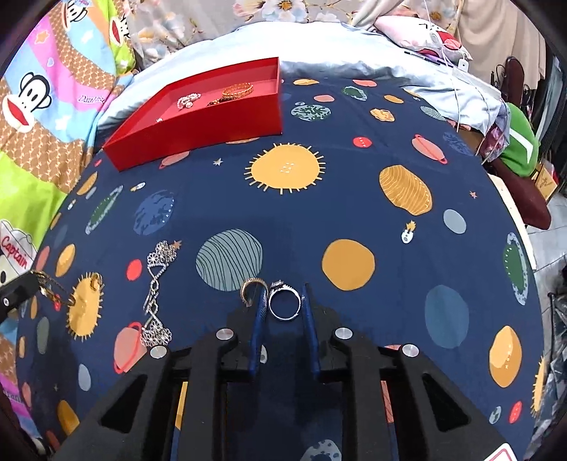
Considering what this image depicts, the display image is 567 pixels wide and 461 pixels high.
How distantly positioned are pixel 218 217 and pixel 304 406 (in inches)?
5.72

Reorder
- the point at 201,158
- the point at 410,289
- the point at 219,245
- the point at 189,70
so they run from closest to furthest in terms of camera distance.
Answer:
the point at 410,289 < the point at 219,245 < the point at 201,158 < the point at 189,70

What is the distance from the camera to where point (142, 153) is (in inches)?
8.64

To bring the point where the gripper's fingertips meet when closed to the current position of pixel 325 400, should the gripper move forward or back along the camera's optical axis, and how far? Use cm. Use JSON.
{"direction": "back", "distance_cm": 3.5}

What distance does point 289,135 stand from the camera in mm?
219

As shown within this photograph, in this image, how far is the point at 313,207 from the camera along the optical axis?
16.3cm

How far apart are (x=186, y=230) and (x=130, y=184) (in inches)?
5.26

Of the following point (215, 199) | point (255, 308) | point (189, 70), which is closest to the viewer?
point (255, 308)

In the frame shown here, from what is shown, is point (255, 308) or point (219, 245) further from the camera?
point (219, 245)

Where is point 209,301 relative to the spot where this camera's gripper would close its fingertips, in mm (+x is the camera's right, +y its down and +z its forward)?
(-49, 4, 3)

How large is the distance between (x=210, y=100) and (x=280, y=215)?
31.1 cm

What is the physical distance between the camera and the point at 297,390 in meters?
0.099

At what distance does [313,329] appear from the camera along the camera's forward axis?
0.283ft

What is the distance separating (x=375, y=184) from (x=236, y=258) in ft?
0.413

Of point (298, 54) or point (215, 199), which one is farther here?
point (298, 54)

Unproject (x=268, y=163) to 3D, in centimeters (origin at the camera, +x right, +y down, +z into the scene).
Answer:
(-1.5, -6.9, 19.5)

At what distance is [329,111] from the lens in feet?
0.809

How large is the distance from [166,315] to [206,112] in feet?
0.629

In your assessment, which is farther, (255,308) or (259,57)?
(259,57)

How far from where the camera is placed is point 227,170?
0.196m

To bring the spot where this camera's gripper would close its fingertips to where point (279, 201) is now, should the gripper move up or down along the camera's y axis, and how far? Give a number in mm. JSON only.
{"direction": "up", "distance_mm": 65}

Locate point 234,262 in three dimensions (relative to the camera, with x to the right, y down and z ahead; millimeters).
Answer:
(-34, 16, 146)

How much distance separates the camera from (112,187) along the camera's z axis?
223 millimetres

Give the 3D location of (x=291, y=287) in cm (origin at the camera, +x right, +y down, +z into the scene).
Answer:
(0.4, 2.9, 13.2)

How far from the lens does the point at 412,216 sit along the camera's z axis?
0.491 ft

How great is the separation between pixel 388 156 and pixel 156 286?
235mm

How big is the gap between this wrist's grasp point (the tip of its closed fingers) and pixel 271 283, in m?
0.014
